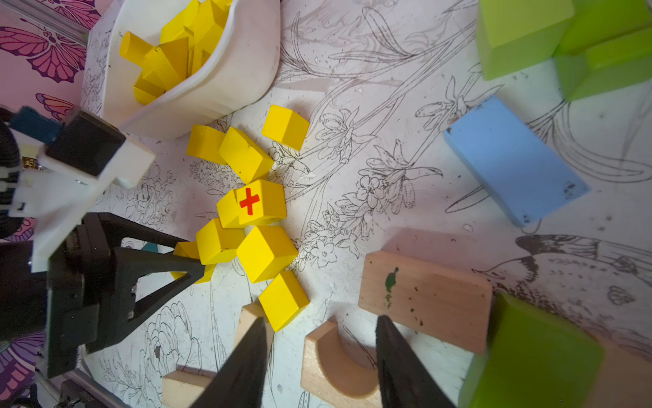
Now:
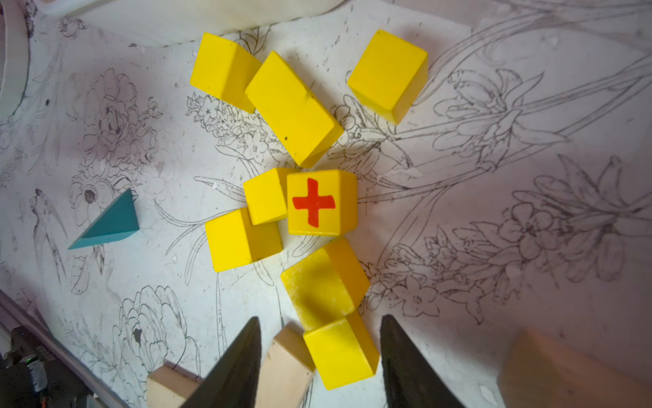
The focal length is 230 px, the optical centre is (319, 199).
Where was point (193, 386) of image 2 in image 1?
[196, 377]
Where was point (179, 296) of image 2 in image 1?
[186, 306]
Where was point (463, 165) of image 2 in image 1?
[333, 163]
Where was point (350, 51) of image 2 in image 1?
hidden
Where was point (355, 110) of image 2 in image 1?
[278, 148]
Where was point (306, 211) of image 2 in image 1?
[246, 207]
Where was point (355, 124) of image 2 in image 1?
[279, 156]
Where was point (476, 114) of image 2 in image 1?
[334, 135]
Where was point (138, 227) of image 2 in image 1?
hidden
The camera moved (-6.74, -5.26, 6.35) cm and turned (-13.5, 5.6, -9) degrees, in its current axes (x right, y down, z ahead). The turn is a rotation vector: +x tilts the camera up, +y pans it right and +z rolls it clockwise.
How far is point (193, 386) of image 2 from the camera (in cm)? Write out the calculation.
Same point in image 1: (196, 377)
Lens distortion: small, but non-square pixels can throw off triangulation
Depth by eye ≈ 18.5 cm
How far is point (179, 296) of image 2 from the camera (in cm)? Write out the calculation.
Same point in image 1: (186, 306)
Lens distortion: small, but non-square pixels can throw off triangulation
Depth by eye ≈ 19.7 cm
